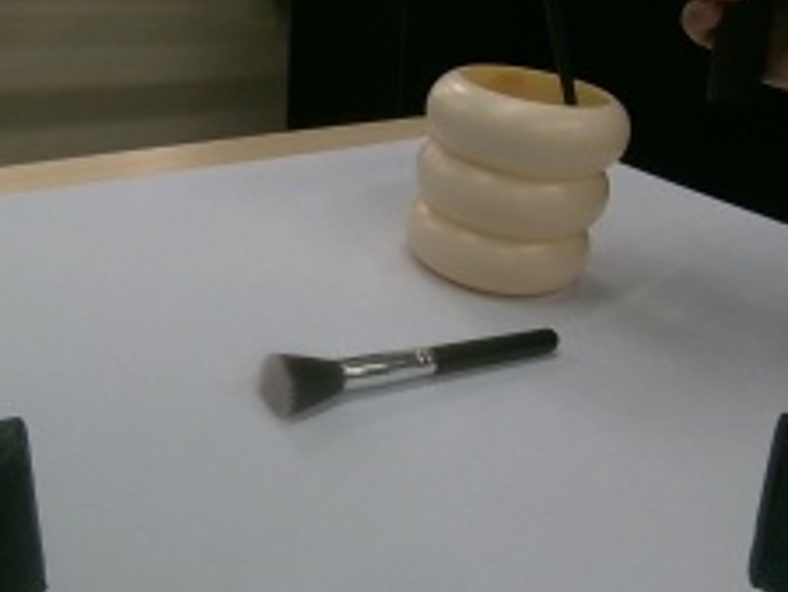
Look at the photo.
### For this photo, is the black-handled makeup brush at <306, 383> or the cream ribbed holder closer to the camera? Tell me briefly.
The black-handled makeup brush, I think.

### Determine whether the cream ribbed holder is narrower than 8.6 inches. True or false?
True.

